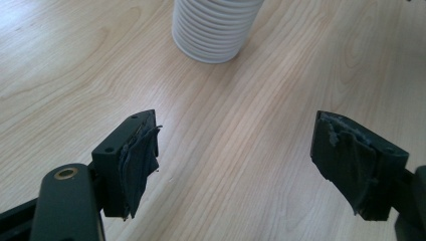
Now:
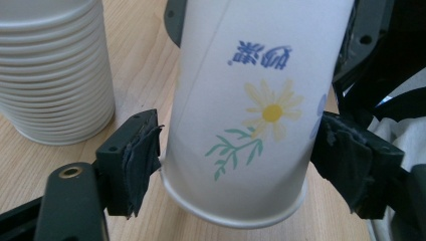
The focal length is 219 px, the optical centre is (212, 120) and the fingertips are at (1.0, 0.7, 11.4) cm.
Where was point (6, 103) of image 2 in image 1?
[180, 14]
